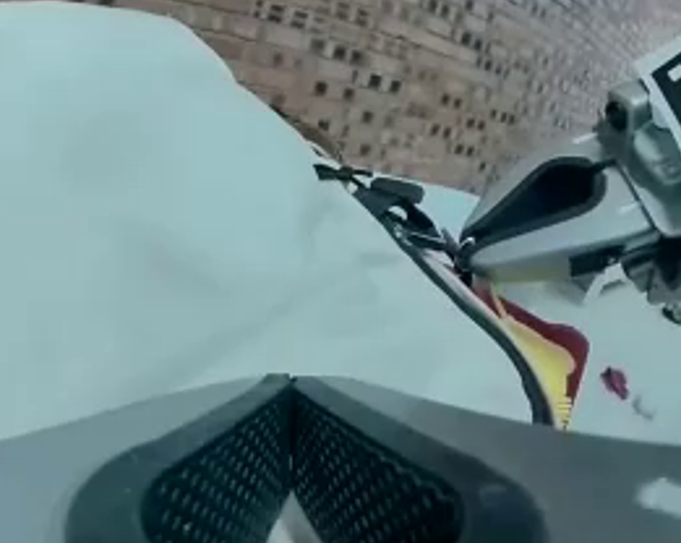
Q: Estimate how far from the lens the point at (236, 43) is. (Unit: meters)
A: around 0.881 meters
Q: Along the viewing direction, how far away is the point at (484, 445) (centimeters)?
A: around 7.7 centimeters
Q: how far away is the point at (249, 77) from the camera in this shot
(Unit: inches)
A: around 37.6 inches
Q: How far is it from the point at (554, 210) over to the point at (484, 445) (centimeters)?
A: around 21.8 centimeters
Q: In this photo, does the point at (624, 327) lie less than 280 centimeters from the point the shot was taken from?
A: yes
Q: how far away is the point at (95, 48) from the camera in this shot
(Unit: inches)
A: around 7.6 inches
